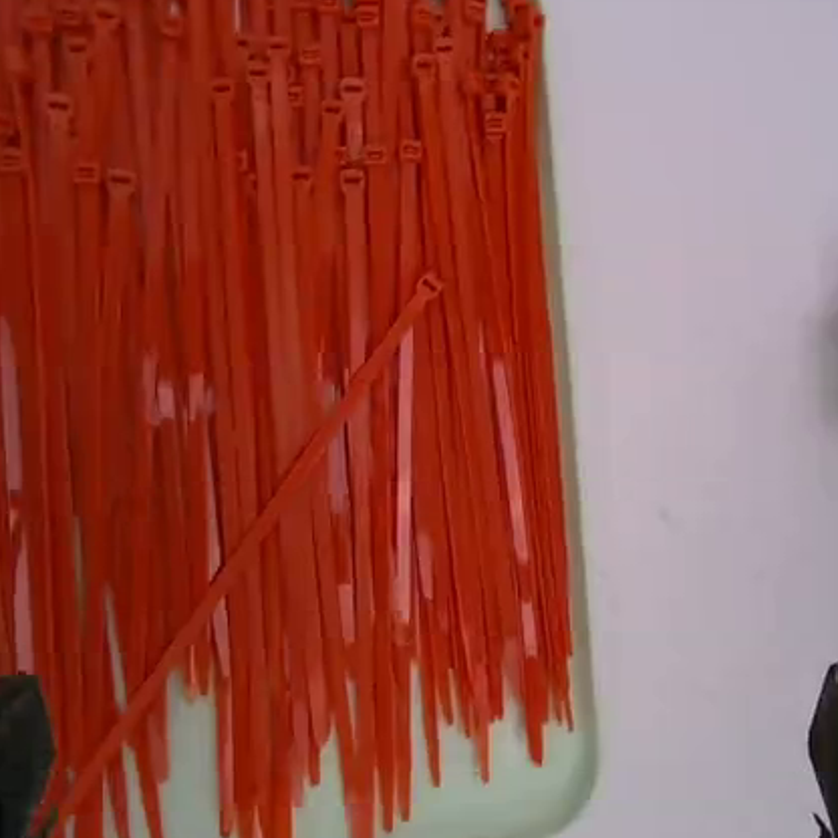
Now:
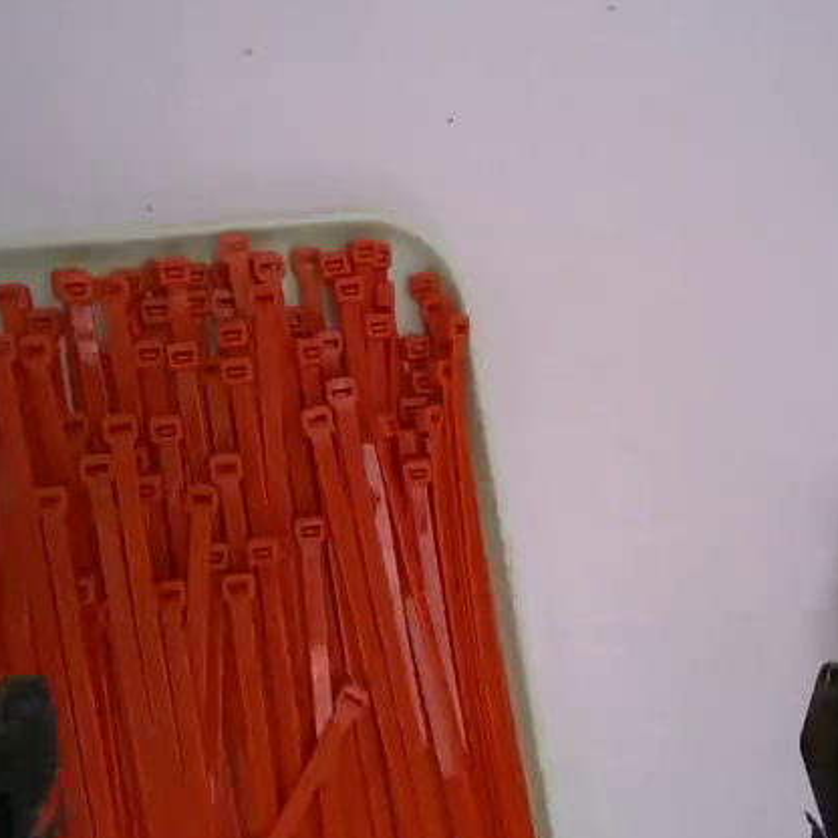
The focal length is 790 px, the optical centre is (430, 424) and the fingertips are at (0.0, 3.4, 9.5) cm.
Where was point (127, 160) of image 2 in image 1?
out of view
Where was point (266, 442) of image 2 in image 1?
[383, 77]
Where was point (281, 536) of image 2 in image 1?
[388, 150]
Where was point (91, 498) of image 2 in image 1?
[252, 93]
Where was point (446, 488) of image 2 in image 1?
[515, 141]
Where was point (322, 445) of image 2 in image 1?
[425, 86]
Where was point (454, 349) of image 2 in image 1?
[532, 38]
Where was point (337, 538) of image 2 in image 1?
[429, 161]
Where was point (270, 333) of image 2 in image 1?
out of view
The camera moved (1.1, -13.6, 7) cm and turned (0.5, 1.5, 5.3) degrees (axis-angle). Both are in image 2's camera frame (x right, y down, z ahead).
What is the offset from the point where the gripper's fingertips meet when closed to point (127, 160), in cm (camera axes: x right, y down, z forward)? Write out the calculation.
Same point in image 1: out of view, so can't triangulate
Estimated depth ~ 24.2 cm
Right of the camera ~ -9.4 cm
Down from the camera ~ -8.2 cm
Offset = (right, down, depth) - fingertips = (-9.4, -8.2, 24.2) - (0.0, 3.4, 9.5) = (-9.4, -11.6, 14.7) cm
Between the fingers? no
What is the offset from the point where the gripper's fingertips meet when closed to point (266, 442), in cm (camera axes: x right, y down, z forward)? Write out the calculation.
Same point in image 1: (383, 77)
Lens distortion: small
Corrected for the turn = (383, 77) rotated by (-0.5, -1.5, -5.3) degrees = (331, 91)
Disparity in y = 91 - 442 = -351 px
Pixels from centre = 91 - 424 = -333 px
Depth = (focal length * move down - pixels from centre * move ahead) / disparity = (790 * (-13.6) - (-333) * 7) / (-351) = (-10744 - (-2331)) / (-351) = -8413 / (-351) = 24.0 cm
Right of the camera = (x - centre x) * depth / focal length = (266 - 430) * 24.0 / 790 = -5.0 cm
Down from the camera = (y - centre y) * depth / focal length = (442 - 424) * 24.0 / 790 = 0.5 cm
Offset = (right, down, depth) - fingertips = (-5.0, 0.5, 24.0) - (0.0, 3.4, 9.5) = (-5.0, -2.9, 14.5) cm
Between the fingers? no
